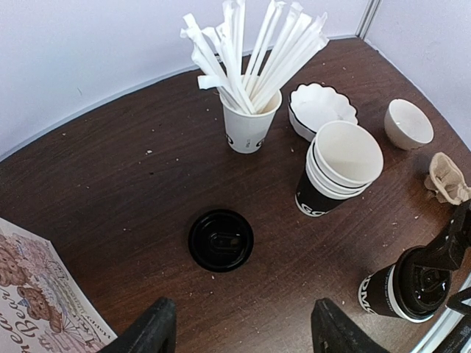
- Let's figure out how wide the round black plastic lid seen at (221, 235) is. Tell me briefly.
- 3.5in or so.
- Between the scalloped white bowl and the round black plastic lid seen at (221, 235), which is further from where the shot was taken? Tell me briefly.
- The more distant is the scalloped white bowl.
